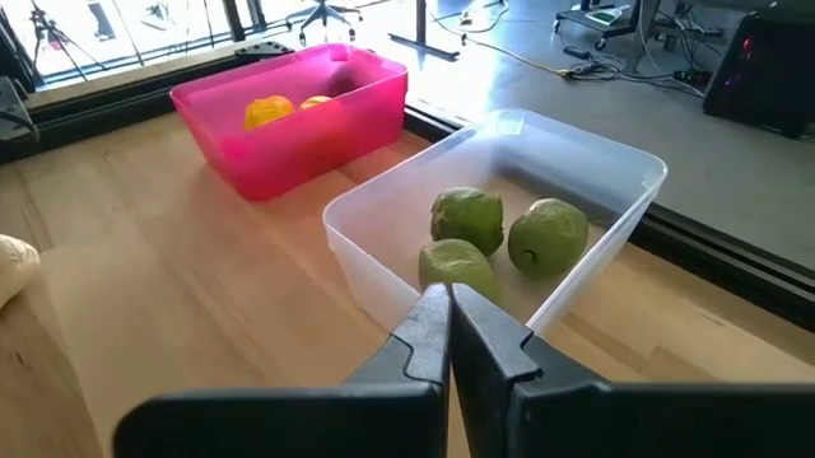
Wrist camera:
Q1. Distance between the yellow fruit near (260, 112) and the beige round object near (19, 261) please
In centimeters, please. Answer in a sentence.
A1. The yellow fruit near (260, 112) and the beige round object near (19, 261) sit about 19.9 centimeters from each other.

